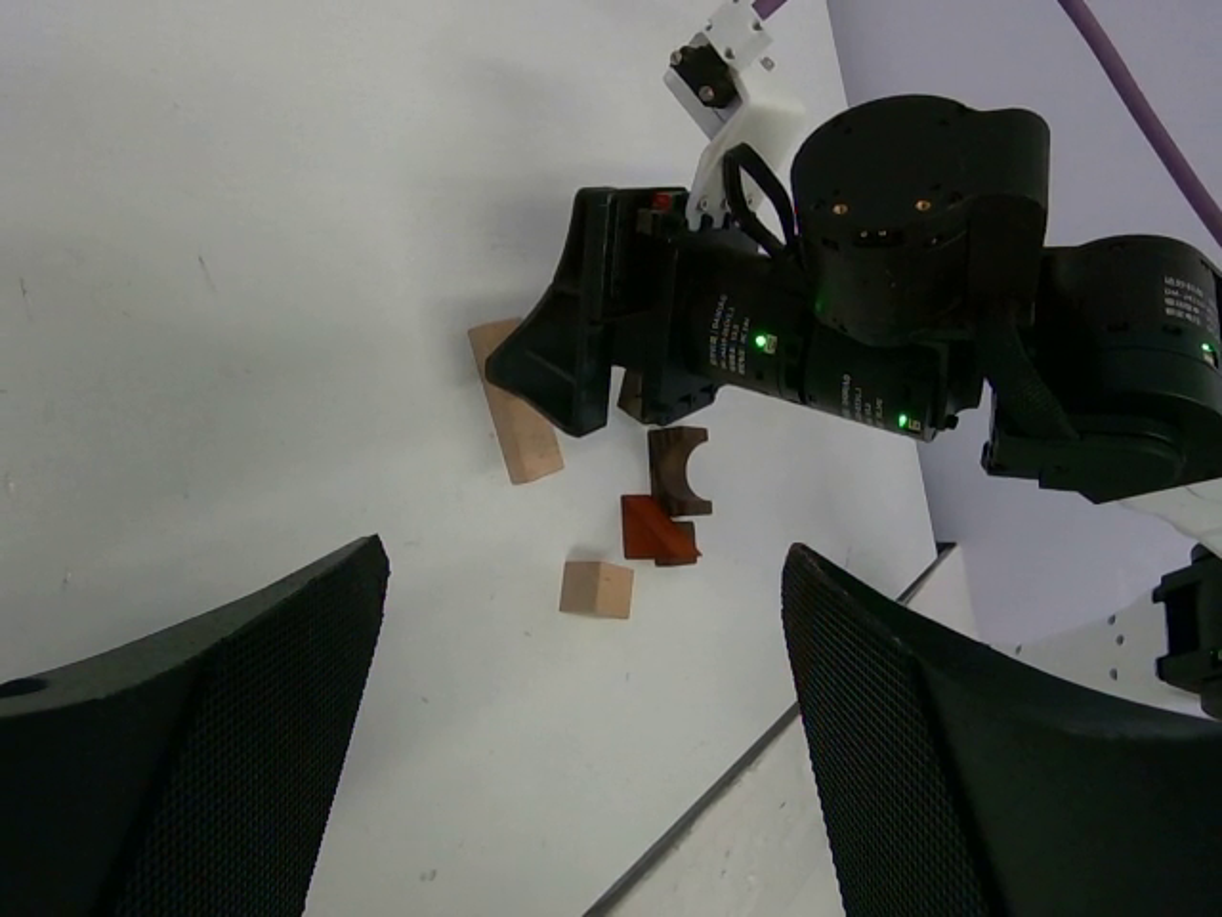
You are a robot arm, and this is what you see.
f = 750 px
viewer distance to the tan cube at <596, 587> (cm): 42.4
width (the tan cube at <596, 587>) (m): 0.039
